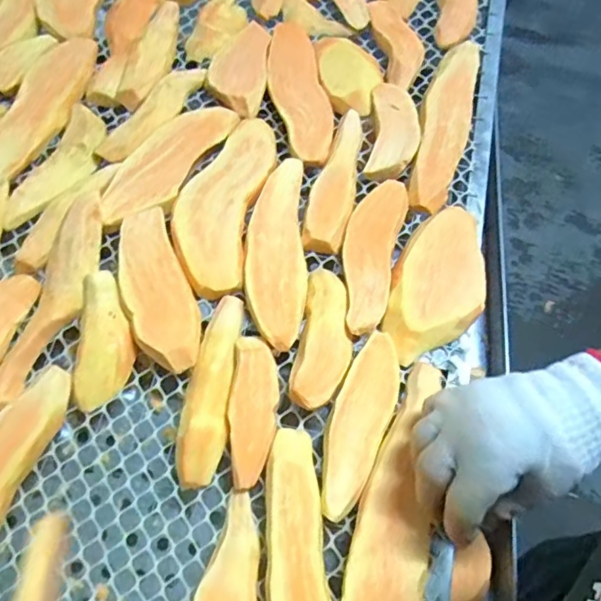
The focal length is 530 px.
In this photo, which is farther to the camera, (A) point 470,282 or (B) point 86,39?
(B) point 86,39

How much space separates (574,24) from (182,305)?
1520 millimetres

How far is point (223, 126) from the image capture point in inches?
22.75

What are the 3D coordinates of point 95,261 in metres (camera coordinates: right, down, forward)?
(-0.193, -0.036, 0.496)

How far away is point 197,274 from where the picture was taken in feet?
1.624

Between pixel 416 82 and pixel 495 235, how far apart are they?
0.200 metres

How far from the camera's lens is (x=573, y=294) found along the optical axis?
4.687 feet

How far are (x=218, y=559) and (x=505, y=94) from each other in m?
1.558

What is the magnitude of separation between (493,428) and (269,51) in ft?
1.570

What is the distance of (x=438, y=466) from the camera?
14.35 inches

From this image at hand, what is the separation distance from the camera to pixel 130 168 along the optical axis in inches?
21.31

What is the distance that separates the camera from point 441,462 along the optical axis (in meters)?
0.364

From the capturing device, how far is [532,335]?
137.9cm

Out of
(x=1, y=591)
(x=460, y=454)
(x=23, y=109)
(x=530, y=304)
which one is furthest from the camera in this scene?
(x=530, y=304)

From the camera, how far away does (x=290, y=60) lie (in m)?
0.600

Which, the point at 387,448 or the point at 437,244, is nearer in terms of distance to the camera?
the point at 387,448

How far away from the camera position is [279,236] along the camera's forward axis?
51.3 cm

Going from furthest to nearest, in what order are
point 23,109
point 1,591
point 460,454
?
1. point 23,109
2. point 1,591
3. point 460,454

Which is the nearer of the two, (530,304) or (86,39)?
(86,39)

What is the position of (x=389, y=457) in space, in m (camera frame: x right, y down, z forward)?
(0.071, 0.126, 0.422)

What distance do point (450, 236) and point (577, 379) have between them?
0.628 ft

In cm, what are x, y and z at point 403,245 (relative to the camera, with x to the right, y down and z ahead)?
(10.6, -5.6, 54.0)

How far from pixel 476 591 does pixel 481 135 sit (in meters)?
0.451
